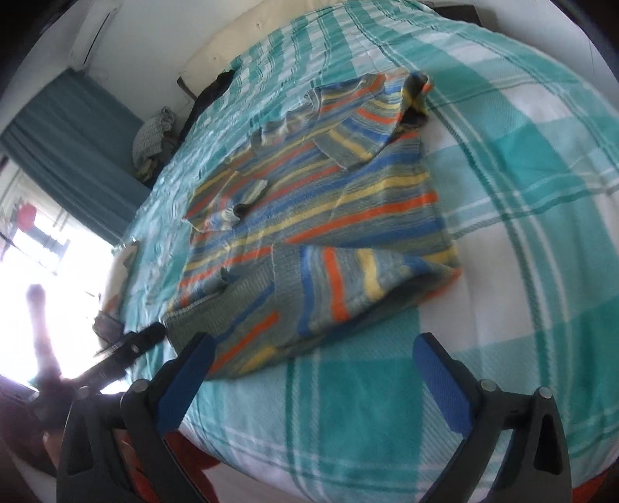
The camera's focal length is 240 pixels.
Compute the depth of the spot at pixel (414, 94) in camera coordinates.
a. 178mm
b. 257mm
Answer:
a
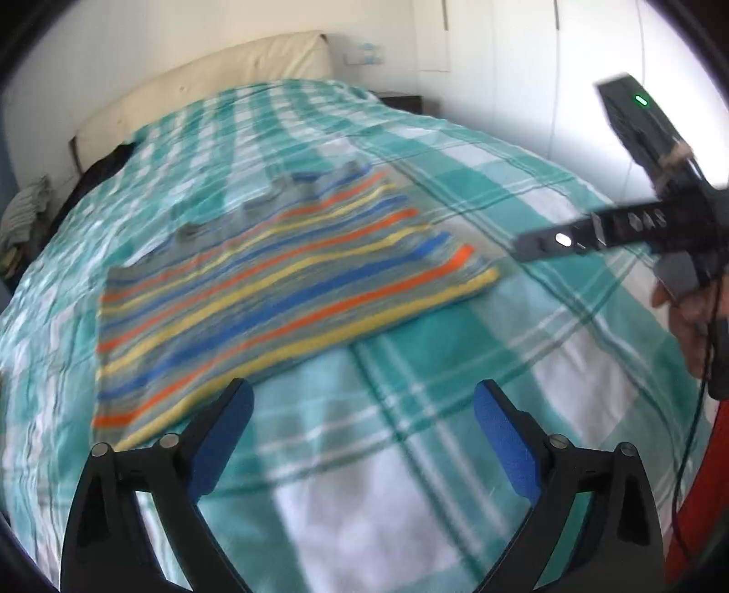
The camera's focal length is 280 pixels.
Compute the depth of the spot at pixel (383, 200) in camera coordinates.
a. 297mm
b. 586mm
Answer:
a
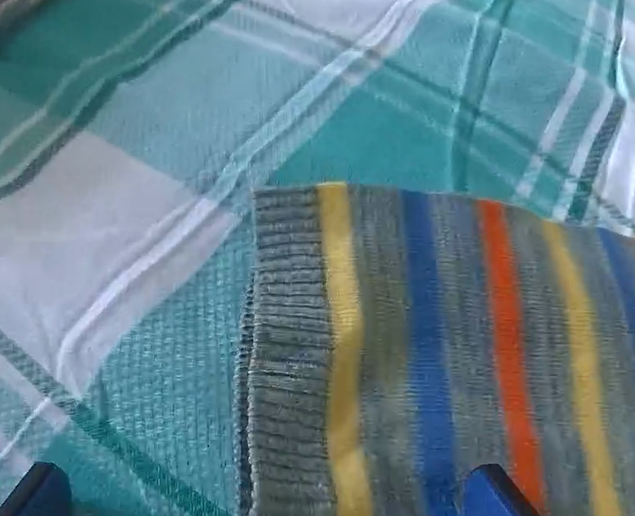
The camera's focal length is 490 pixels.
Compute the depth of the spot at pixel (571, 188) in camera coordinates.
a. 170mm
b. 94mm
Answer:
a
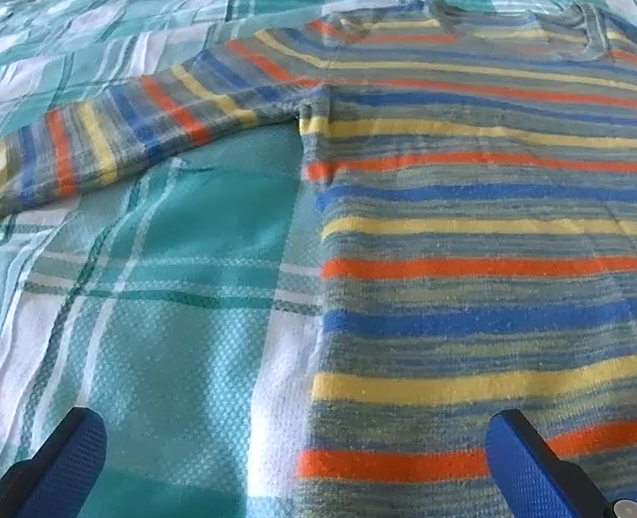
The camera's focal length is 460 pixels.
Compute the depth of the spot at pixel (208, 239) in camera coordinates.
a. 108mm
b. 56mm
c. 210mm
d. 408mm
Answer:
c
